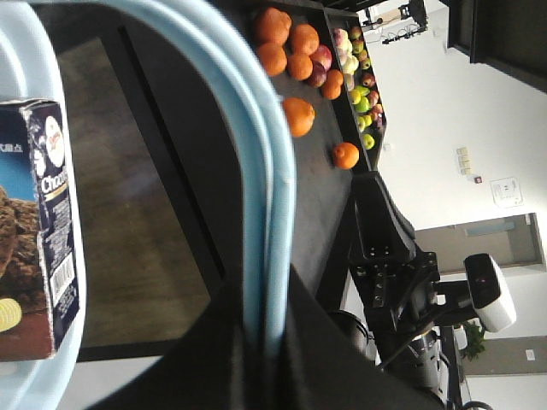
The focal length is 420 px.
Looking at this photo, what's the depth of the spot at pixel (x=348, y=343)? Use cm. Roughly 8.0 cm.
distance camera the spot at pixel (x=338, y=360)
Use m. Roughly 0.073 m.
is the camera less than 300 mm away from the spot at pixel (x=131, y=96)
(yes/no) No.
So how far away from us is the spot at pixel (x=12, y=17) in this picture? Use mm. Roughly 213 mm.
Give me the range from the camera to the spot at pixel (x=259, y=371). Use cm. Roughly 8.1 cm.
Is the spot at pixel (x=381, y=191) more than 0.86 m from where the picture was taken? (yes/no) No.
